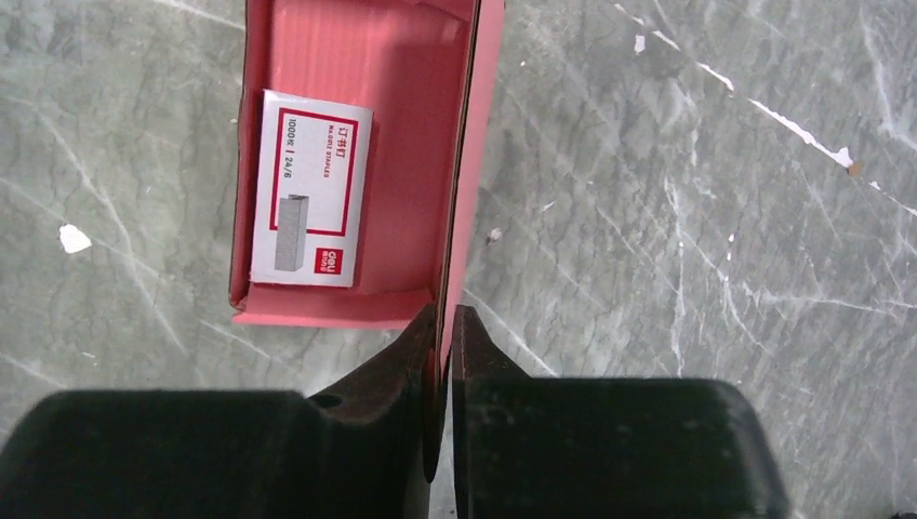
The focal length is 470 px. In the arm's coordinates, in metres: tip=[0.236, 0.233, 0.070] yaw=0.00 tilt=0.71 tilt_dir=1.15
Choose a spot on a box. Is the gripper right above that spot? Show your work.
Box: at (314, 129)
Spot straight below the gripper: (410, 273)
Error right in the picture ≈ -0.036 m
Error up in the picture ≈ 0.059 m
Picture right, in the arm's axes = (cos(yaw), sin(yaw)) = (cos(0.00), sin(0.00)) = (1.000, 0.000)
Picture up, in the arm's axes = (-sin(yaw), cos(yaw)) = (0.000, 1.000)
Move = error right × picture right + error up × picture up = -0.036 × (1.000, 0.000) + 0.059 × (0.000, 1.000) = (-0.036, 0.059) m
Target = tip + move = (0.236, 0.233) + (-0.036, 0.059) = (0.200, 0.292) m
Length of the move = √((-0.036)² + 0.059²) = 0.069 m
Lined up (within 0.02 m)? 0.069 ≥ 0.02, so no
